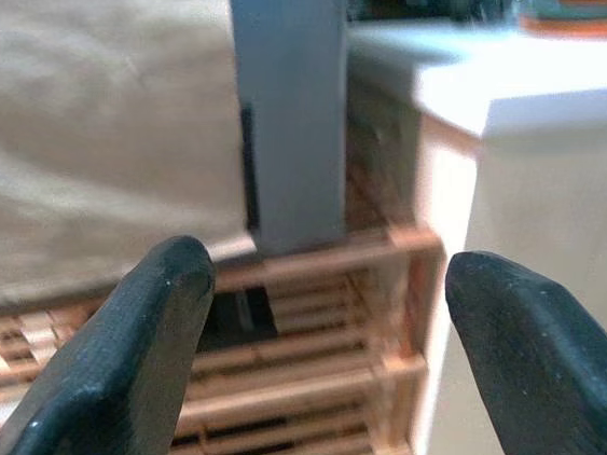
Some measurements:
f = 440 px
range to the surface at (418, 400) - 0.60 m
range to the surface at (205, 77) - 0.30 m
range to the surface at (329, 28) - 0.31 m
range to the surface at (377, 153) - 0.55 m
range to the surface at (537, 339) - 0.07 m
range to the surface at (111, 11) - 0.26 m
